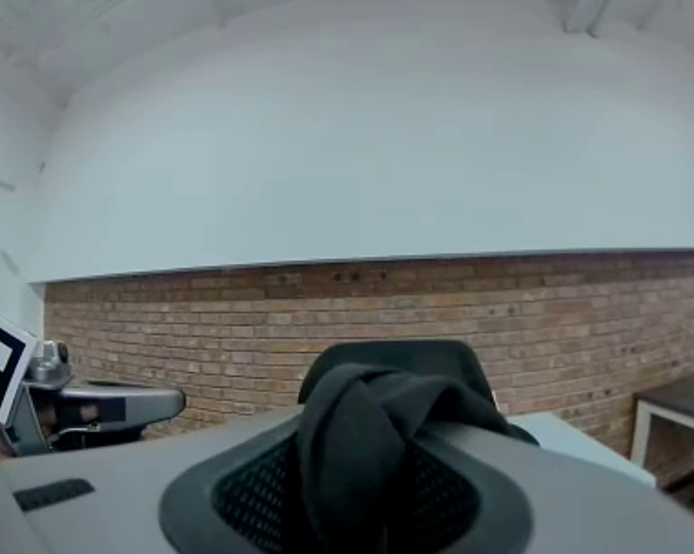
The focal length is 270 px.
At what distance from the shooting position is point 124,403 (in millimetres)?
165

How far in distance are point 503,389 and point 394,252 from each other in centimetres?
71.5

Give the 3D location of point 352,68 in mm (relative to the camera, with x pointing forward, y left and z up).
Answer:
(1112, -23, 977)

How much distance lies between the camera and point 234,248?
108.6 centimetres

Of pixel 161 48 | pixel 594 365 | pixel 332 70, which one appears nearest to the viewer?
pixel 594 365

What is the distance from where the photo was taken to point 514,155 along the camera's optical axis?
3.138 ft

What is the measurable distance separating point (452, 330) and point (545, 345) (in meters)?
0.41

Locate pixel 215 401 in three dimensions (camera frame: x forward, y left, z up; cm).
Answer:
(115.6, 61.5, -58.4)

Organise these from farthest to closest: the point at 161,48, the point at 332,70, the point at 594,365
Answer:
the point at 161,48, the point at 332,70, the point at 594,365

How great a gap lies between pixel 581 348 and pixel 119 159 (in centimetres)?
256.6

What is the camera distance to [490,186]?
0.96 metres

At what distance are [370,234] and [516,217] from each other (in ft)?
1.83

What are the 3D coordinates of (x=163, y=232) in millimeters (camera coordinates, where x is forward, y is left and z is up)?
(1159, 870, 212)

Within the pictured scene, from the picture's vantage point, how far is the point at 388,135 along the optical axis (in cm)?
104.2

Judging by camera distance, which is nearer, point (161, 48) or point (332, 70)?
point (332, 70)

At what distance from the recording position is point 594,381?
2.991 ft

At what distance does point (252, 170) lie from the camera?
1.11 metres

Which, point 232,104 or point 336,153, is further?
point 232,104

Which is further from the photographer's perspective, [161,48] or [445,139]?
[161,48]

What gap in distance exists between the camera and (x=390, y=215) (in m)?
1.00

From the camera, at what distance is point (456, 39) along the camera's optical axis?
106.1cm

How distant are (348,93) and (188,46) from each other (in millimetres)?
1242

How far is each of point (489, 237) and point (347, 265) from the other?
1.855ft
